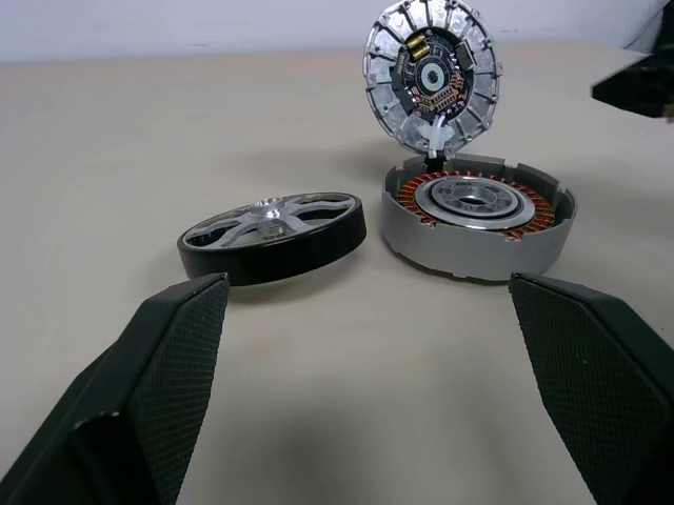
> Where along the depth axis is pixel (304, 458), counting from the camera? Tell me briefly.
11.6 cm from the camera.
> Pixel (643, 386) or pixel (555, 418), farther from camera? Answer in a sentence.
Pixel (555, 418) is the farther one.
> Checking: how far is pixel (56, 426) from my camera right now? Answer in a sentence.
Its depth is about 5.5 cm.
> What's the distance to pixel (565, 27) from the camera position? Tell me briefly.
Around 88.7 cm.
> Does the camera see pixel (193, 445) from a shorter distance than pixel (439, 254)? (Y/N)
Y
